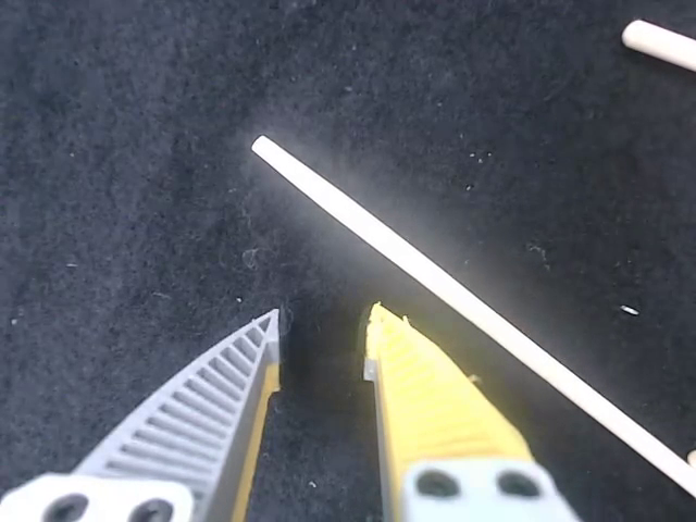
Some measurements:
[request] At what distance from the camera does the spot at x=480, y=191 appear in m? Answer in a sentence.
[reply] The spot at x=480, y=191 is at a depth of 0.125 metres.
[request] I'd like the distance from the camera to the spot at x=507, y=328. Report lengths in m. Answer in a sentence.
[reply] Relative to the camera, the spot at x=507, y=328 sits at a depth of 0.129 metres.
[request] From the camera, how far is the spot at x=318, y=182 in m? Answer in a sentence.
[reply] The distance from the camera to the spot at x=318, y=182 is 0.123 metres.
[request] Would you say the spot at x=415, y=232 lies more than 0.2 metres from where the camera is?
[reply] no
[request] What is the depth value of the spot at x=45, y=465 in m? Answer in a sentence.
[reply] The spot at x=45, y=465 appears at a camera distance of 0.130 metres.
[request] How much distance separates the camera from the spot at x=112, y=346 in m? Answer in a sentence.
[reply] In camera coordinates, the spot at x=112, y=346 has a depth of 0.127 metres.
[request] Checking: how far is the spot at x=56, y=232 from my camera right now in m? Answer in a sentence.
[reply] The estimated depth of the spot at x=56, y=232 from the camera is 0.123 metres.
